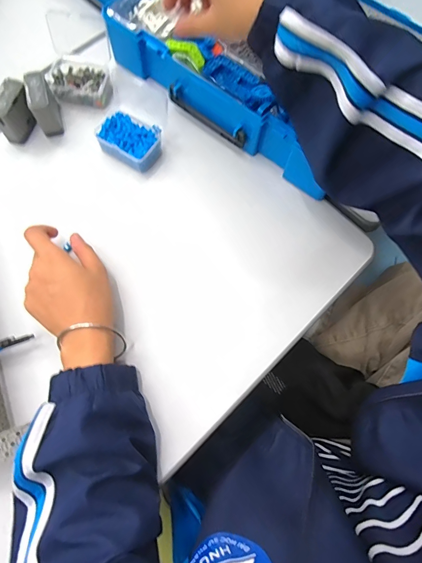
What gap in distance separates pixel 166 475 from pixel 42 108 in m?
0.434

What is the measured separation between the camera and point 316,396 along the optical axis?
472 mm

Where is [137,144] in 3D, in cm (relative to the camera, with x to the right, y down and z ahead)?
(-9.0, -16.9, 42.3)

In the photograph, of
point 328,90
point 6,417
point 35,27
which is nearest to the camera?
point 328,90

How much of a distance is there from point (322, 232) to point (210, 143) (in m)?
0.187

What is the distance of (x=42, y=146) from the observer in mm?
453

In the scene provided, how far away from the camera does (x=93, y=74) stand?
460 millimetres

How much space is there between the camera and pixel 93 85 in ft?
1.474

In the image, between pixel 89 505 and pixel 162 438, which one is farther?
pixel 162 438

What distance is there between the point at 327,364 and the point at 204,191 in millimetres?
296

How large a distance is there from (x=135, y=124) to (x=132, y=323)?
0.810 ft

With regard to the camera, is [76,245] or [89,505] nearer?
[89,505]

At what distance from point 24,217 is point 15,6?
33.7 cm

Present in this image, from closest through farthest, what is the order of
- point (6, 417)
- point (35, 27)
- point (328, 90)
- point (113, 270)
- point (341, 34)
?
1. point (341, 34)
2. point (328, 90)
3. point (6, 417)
4. point (113, 270)
5. point (35, 27)

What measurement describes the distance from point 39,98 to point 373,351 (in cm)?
55.5

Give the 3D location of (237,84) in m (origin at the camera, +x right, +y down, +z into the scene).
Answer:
(0.032, -0.235, 0.410)

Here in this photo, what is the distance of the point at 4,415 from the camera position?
13.23 inches

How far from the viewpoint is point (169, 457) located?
0.345m

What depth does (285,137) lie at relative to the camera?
391mm

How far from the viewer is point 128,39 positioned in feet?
1.427

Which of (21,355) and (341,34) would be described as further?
(21,355)

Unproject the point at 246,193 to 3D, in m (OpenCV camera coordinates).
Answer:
(0.046, -0.114, 0.447)

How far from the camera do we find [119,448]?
290 millimetres
